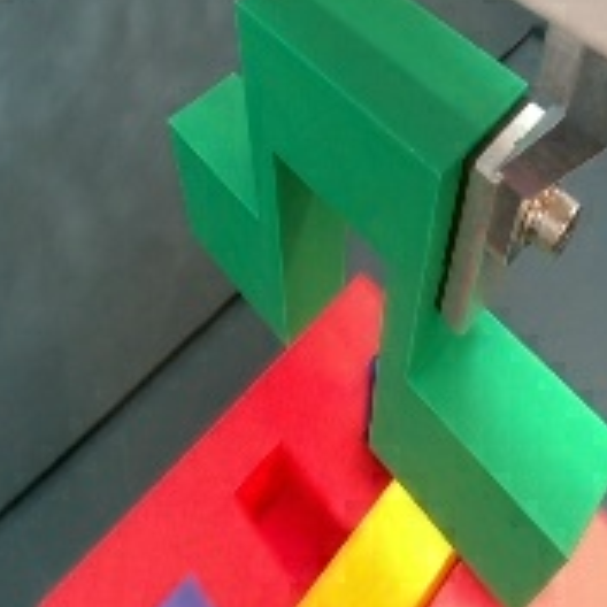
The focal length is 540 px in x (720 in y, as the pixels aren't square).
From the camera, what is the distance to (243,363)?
1.303ft

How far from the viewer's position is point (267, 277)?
0.198 m

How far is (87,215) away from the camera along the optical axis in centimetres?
36.9

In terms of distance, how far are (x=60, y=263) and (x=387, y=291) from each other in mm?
288

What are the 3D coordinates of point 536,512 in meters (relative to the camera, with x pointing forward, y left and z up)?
(0.133, -0.059, -0.040)

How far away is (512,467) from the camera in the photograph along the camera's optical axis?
139 mm

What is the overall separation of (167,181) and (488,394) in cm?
29.7

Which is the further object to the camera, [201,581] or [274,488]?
[274,488]

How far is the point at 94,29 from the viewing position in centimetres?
37.0

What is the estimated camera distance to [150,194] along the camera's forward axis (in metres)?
0.387

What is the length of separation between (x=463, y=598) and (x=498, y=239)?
190 millimetres

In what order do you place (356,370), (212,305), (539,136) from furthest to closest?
1. (212,305)
2. (356,370)
3. (539,136)

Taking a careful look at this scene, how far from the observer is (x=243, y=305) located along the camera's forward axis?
16.66 inches

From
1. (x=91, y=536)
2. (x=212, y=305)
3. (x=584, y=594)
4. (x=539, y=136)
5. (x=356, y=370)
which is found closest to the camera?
(x=539, y=136)

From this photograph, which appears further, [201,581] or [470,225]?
[201,581]

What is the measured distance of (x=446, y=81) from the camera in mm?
119

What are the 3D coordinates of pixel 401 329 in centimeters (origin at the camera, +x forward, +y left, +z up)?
(14.1, -2.6, -0.5)

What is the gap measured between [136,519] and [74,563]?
0.256 ft

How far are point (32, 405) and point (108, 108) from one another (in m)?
0.156

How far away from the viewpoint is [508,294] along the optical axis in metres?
0.410

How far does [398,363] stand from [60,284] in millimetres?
283

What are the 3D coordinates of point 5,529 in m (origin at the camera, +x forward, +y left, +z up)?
(0.350, 0.189, -0.108)

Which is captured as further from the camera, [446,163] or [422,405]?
[422,405]
